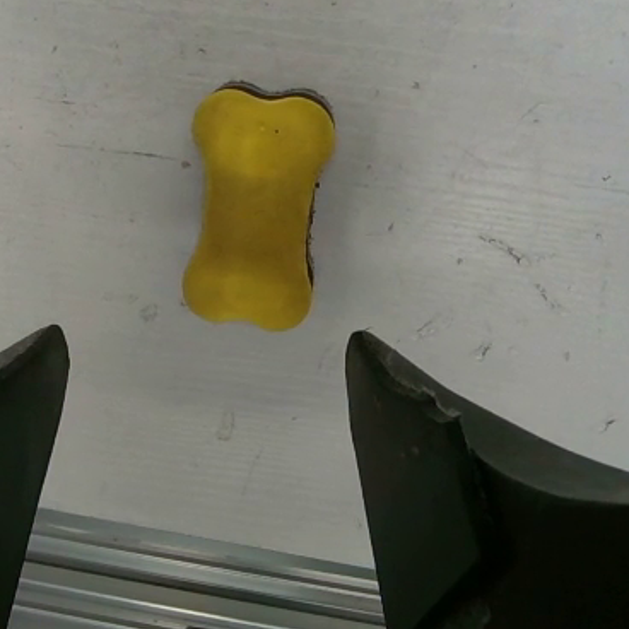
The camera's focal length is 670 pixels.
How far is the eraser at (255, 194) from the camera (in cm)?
20.5
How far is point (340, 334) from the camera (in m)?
0.23
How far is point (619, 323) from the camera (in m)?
0.21
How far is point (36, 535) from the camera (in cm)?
29.2
